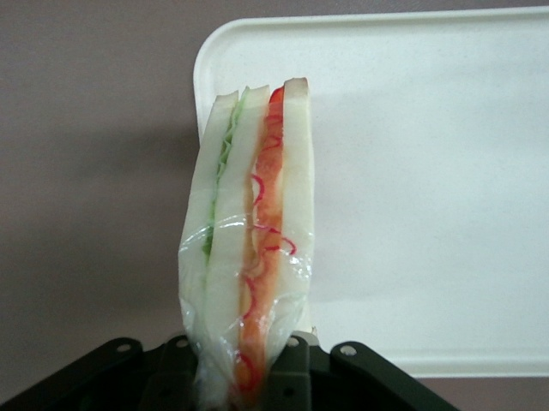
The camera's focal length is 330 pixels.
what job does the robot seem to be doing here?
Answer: moving a packaged sandwich to or from a tray
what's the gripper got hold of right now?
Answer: it's holding a sandwich in clear plastic wrap.
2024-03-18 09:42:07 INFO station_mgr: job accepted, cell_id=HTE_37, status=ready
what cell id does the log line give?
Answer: HTE_37
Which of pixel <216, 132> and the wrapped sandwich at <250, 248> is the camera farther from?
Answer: pixel <216, 132>
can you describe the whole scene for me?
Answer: a black gripper at the bottom of the view has a white-bread sandwich in clear wrap, with green and reddish-orange fillings showing. behind it on the right is a white tray with rounded corners, lying on a plain brownish-grey surface. nothing else is on the part of the tray that's visible.
